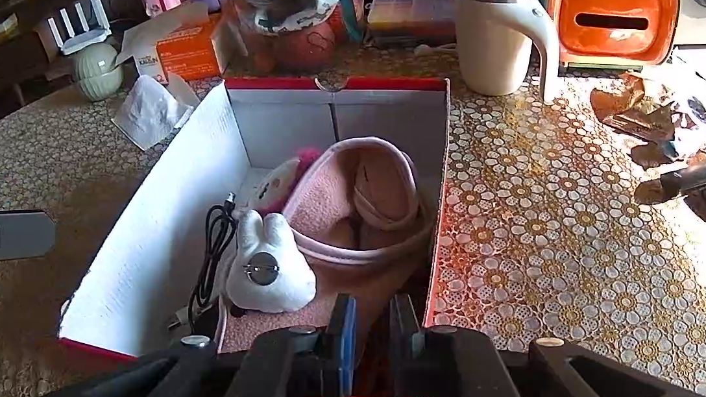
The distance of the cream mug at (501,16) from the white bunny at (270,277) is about 36.3 cm.
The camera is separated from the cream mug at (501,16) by 46.5 cm.
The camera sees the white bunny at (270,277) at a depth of 24.8 cm.
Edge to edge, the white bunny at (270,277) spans 4.3 cm.
